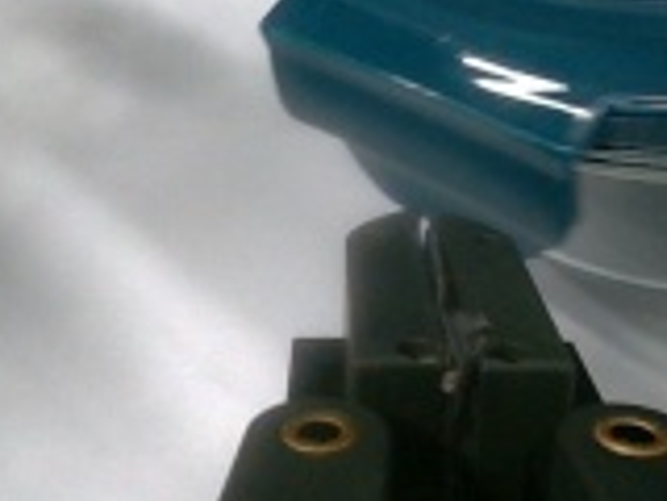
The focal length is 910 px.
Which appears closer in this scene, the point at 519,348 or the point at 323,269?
the point at 519,348

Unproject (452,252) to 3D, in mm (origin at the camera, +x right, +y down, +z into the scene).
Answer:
(13, 0, 96)

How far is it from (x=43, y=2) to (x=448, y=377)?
260 mm

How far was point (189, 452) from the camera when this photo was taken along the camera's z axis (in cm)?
18.3

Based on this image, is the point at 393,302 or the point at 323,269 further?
the point at 323,269

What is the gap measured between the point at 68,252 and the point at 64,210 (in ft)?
0.05

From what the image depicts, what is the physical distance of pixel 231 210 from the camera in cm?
21.8

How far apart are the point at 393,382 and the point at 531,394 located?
0.038 feet

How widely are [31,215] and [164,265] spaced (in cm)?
4.8

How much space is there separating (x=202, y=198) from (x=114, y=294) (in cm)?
3.2

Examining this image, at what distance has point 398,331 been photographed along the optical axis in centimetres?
8.3

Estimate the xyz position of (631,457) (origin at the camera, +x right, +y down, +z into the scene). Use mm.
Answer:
(23, 16, 70)

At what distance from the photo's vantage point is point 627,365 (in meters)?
0.17

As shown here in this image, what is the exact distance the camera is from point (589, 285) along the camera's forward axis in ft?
0.58

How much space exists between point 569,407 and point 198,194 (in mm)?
159

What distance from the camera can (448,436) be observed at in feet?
0.26

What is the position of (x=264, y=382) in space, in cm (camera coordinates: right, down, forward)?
(-1.4, 2.7, 18.8)

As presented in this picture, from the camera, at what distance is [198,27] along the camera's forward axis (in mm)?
263

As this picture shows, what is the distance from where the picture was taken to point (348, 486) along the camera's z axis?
0.07 m

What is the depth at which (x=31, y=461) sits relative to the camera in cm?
19.4
